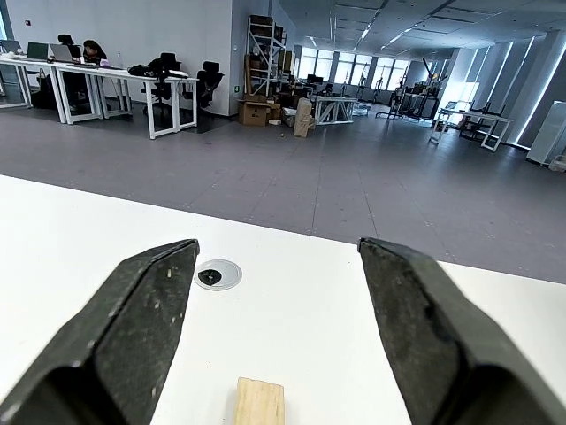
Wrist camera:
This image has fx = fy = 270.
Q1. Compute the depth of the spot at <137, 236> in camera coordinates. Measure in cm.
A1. about 38.1 centimetres

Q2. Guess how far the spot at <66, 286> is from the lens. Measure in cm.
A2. about 29.1 centimetres

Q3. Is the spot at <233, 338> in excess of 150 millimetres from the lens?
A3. yes

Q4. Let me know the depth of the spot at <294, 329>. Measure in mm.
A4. about 274 millimetres

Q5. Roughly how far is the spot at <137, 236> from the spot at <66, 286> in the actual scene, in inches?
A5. about 4.2 inches

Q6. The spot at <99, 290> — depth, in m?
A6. about 0.064 metres

